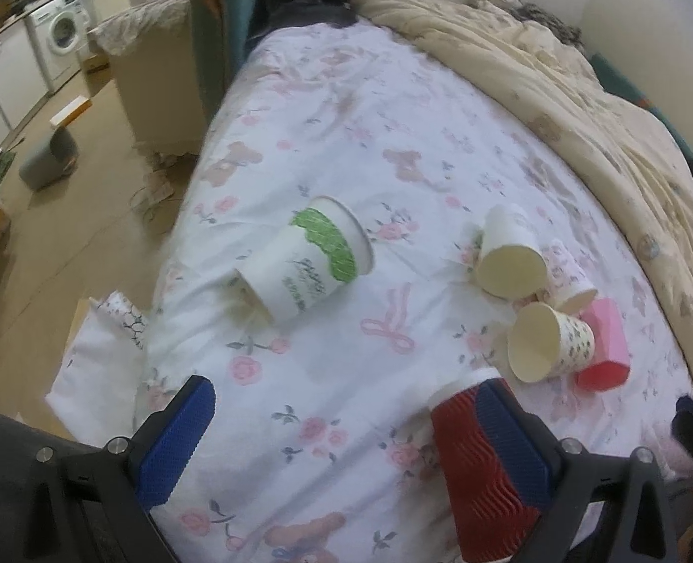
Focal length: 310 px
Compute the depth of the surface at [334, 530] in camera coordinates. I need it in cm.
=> 15.4 centimetres
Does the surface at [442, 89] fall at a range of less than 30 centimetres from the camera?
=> no
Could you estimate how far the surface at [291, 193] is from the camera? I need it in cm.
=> 27.6 centimetres
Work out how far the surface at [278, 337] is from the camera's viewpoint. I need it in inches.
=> 8.6 inches
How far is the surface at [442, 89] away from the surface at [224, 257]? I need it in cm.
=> 49.4 centimetres
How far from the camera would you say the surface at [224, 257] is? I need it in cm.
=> 22.5 centimetres
